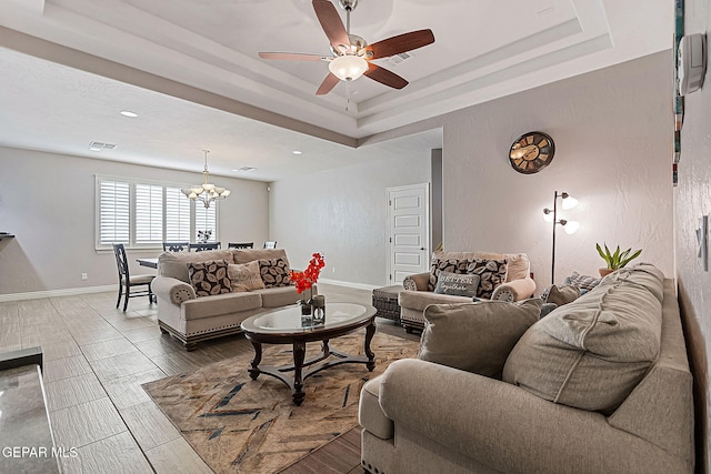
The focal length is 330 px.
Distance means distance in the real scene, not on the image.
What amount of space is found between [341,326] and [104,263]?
6.87m

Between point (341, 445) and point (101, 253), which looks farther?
point (101, 253)

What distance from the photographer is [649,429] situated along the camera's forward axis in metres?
0.82

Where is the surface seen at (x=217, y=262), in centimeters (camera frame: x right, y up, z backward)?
(-165, -30, -399)

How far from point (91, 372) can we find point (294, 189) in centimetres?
681

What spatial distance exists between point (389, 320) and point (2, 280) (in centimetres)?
687

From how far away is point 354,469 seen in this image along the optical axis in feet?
5.50

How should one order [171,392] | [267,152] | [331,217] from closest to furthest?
[171,392] < [267,152] < [331,217]

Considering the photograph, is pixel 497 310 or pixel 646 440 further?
pixel 497 310

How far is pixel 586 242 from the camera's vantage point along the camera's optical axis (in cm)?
384

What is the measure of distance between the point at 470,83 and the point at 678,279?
3.18m

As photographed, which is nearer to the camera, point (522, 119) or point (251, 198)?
point (522, 119)

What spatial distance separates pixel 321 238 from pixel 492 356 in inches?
291

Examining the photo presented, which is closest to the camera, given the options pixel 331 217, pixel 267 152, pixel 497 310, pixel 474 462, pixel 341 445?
pixel 474 462

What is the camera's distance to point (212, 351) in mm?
3371

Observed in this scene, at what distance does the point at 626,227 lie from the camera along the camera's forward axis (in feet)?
11.7

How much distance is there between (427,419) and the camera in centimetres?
112

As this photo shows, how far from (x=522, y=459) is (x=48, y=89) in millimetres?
5296

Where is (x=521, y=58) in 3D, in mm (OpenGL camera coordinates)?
(1891, 2036, -3805)

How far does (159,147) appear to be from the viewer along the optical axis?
6074mm

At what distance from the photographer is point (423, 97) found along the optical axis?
4742 mm

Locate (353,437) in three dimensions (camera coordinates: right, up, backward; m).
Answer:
(-0.01, -1.16, -1.92)

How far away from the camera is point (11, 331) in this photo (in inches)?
159
